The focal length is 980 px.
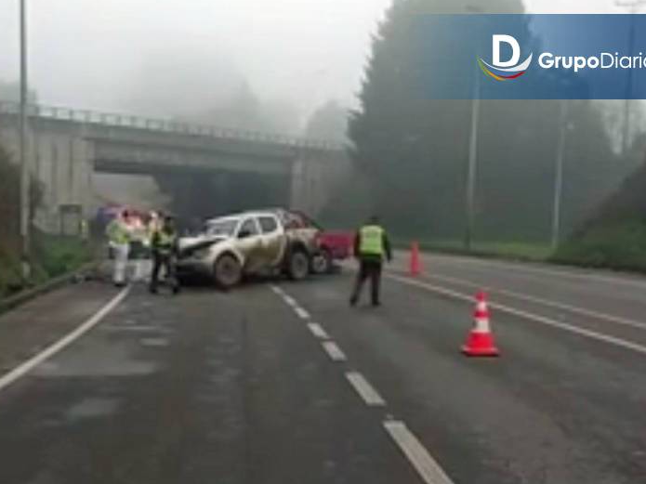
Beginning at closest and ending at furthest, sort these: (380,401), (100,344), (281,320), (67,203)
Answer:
(380,401)
(100,344)
(281,320)
(67,203)

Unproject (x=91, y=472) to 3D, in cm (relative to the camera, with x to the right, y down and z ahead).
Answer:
(-148, 147, 619)

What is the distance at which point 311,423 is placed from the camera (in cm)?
775

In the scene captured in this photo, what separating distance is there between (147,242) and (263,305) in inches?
377

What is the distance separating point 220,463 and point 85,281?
19801 mm

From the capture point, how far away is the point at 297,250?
83.7 feet

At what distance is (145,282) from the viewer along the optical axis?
24896mm

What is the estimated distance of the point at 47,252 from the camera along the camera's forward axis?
3157 cm

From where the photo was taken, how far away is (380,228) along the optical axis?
18.4 metres

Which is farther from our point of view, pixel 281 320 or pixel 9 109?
pixel 9 109

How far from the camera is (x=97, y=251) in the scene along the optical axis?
42.1 metres

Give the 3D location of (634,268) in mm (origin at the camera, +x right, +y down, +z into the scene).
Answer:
(11924, 998, 37899)

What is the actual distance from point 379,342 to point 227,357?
8.08ft

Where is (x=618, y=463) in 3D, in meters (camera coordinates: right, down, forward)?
(1.99, 1.49, 6.65)

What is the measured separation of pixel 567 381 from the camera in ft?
32.9

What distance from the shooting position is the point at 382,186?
75.2 m

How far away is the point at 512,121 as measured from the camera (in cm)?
7440

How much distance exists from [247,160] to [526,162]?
21.2m

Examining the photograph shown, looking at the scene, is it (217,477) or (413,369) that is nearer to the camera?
(217,477)

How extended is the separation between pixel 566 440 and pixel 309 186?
72.5 metres

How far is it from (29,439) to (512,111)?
70.4 m

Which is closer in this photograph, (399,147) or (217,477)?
(217,477)

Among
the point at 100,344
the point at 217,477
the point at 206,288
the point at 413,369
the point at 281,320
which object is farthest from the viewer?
the point at 206,288
